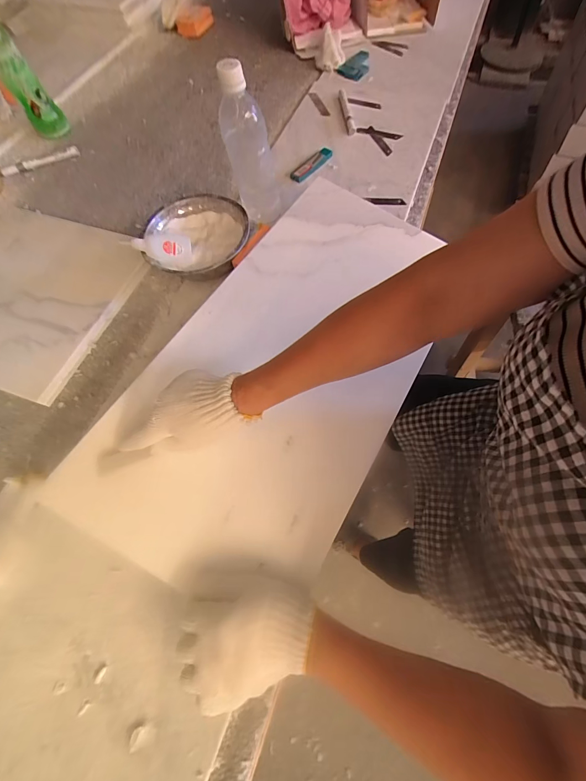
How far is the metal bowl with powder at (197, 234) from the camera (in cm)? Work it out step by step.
Edge pixels: (132, 239), (248, 239)
Physical span ≈ 18.7 cm
Span in the image = 248 - 132 = 116 px
Focal length ≈ 340 px
Depth = focal length · physical span / span in the image = 340 · 18.7 / 116 = 54.8 cm
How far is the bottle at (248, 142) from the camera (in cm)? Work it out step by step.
Edge pixels: (228, 57), (262, 224)
Physical span ≈ 25.6 cm
Span in the image = √((262 - 228)² + (224 - 57)²) = 170 px
Depth = focal length · physical span / span in the image = 340 · 25.6 / 170 = 51.2 cm
